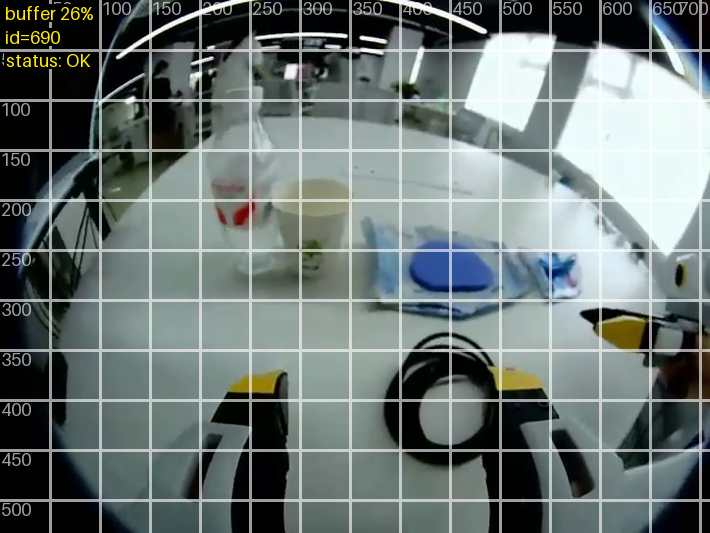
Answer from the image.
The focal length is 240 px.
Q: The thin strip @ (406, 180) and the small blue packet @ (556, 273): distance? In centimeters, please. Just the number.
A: 33.4
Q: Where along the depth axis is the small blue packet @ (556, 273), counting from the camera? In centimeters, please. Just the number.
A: 30.9
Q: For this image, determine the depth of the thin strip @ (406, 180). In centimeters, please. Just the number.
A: 44.9
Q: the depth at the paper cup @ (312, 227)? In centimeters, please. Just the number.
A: 18.1
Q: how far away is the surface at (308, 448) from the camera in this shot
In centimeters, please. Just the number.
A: 12.8
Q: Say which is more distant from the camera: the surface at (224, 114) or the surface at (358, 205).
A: surface at (358, 205)
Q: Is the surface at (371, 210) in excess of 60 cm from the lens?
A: No
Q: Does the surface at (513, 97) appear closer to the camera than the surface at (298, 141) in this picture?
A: No
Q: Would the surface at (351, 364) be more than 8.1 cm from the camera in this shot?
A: Yes
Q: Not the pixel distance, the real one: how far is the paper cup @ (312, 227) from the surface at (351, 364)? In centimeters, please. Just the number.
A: 11.5
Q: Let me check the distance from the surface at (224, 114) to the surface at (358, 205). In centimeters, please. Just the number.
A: 24.6
